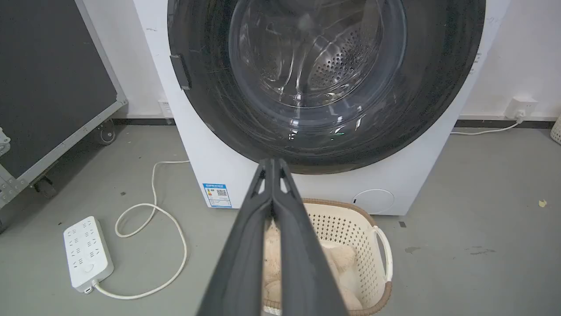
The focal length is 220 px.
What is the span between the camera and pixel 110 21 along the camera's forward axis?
0.870 metres

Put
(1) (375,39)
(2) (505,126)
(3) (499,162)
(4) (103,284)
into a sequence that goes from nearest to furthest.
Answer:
(1) (375,39), (4) (103,284), (3) (499,162), (2) (505,126)

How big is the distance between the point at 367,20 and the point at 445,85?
0.170 m

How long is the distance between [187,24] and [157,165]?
2.451 feet

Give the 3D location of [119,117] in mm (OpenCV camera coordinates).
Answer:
(-914, -227, 1183)

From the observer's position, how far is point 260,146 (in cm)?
46.4

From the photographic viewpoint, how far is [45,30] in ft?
2.282

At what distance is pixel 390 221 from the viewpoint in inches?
26.12

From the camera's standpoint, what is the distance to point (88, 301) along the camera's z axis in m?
0.524

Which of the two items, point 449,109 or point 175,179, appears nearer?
point 449,109

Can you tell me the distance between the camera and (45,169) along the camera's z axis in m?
0.736

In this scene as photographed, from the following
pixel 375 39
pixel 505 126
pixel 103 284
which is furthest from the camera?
pixel 505 126

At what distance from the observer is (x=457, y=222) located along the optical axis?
649 mm

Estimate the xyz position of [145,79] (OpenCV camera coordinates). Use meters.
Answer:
(-0.671, -0.386, 1.035)

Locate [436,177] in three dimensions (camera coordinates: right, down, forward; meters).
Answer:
(0.579, 0.074, 0.790)

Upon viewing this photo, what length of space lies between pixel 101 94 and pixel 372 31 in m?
1.158

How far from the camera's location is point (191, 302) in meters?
0.517

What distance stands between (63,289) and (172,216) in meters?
0.328

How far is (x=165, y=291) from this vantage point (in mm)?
538

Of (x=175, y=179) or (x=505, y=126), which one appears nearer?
(x=175, y=179)

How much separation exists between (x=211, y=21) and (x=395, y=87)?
0.346m

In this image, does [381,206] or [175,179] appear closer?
[381,206]

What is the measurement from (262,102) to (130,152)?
34.61 inches
